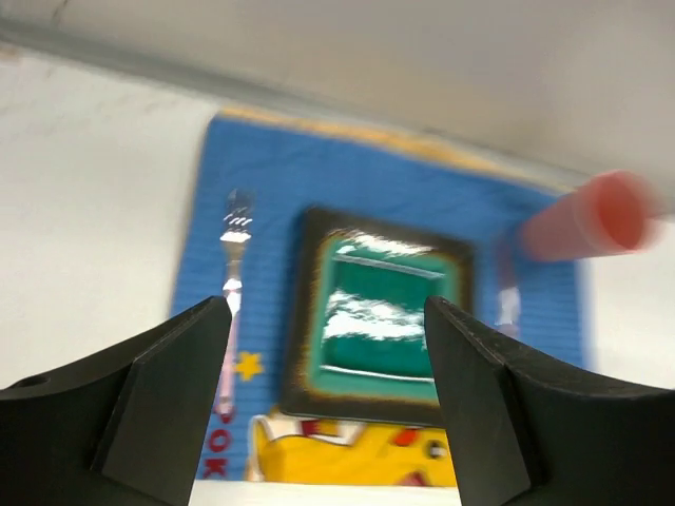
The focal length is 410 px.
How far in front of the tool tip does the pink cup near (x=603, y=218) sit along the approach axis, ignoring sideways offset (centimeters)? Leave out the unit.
23.8
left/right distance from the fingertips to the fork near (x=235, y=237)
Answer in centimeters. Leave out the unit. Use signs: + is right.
-9.8
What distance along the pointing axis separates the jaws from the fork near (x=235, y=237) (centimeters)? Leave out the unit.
19.6
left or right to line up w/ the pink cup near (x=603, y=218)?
right
